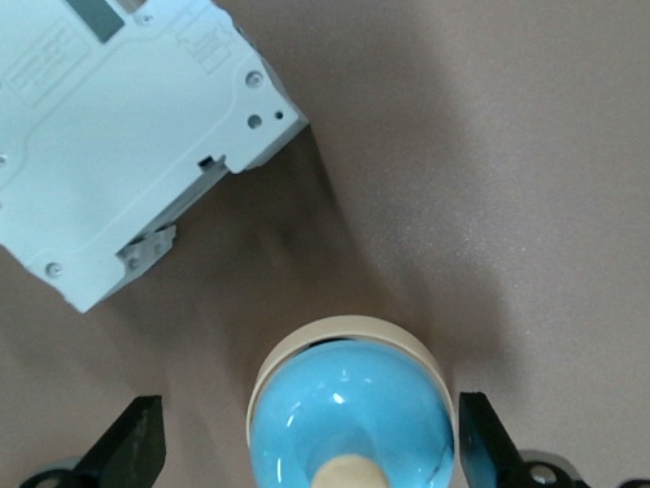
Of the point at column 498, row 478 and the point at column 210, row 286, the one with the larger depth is the point at column 210, row 286.
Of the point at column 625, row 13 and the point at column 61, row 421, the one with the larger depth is the point at column 61, row 421.
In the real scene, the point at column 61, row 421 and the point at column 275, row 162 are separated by 0.111 metres, point to point.
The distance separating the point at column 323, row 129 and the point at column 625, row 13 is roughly 0.093 metres.
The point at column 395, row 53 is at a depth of 0.142 metres.
